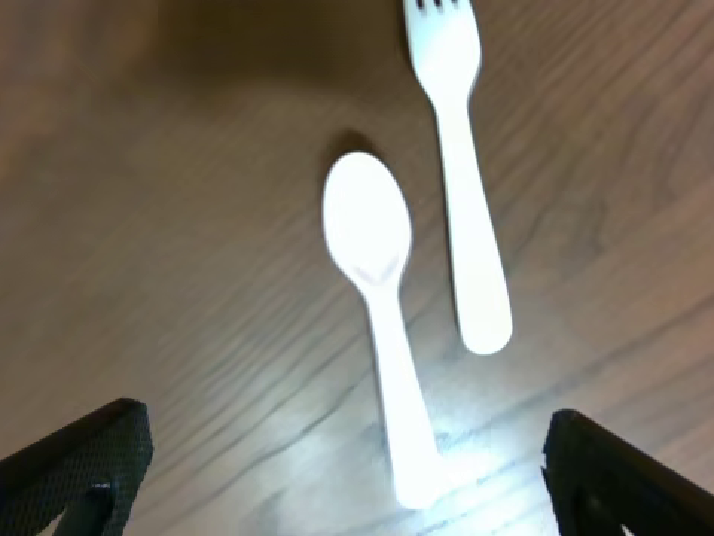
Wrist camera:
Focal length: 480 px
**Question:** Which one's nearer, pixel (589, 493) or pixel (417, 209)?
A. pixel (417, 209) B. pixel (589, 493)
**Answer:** B

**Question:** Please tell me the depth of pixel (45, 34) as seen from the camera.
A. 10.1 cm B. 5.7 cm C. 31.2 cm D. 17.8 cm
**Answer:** D

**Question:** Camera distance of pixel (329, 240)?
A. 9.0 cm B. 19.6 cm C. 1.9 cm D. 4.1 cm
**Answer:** B

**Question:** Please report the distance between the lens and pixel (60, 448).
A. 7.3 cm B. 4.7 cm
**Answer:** A

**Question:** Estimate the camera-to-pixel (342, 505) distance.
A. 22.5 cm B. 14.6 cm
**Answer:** A

